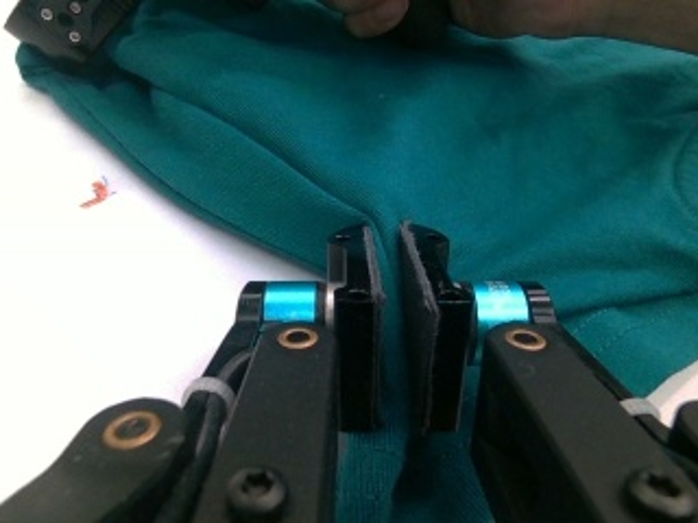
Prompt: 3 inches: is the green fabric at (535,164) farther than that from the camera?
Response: yes

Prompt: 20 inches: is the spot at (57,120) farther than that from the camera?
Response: no

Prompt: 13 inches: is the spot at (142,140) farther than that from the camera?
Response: no

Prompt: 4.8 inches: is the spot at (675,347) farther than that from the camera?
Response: no

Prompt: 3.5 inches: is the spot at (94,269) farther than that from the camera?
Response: yes

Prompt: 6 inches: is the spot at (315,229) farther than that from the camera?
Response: no

